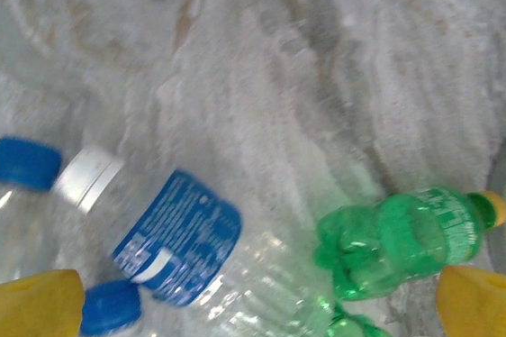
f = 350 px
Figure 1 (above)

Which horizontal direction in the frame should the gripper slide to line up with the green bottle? Right
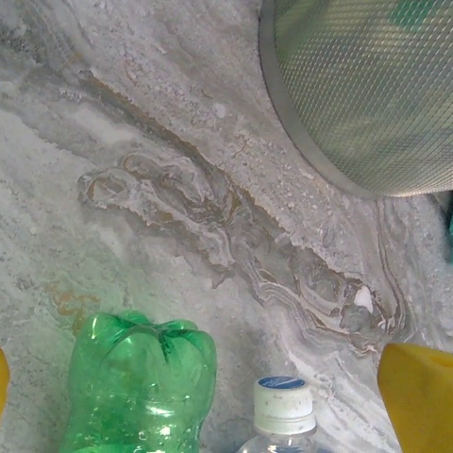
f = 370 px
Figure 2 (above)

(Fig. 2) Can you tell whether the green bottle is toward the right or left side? Left
